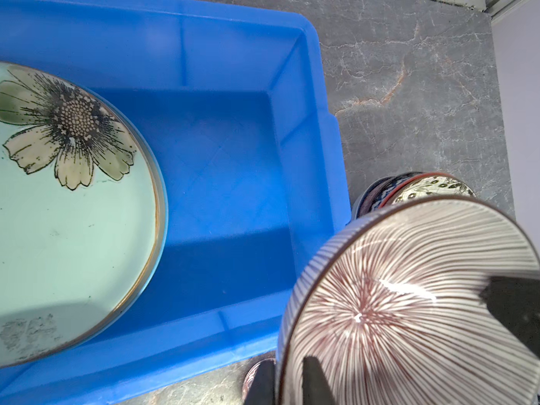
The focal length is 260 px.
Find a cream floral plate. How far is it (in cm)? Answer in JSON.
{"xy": [40, 202], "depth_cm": 20.0}
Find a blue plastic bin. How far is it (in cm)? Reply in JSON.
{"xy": [212, 74], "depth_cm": 25.0}
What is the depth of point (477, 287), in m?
0.120
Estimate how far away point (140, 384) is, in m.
0.165
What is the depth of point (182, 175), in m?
0.265
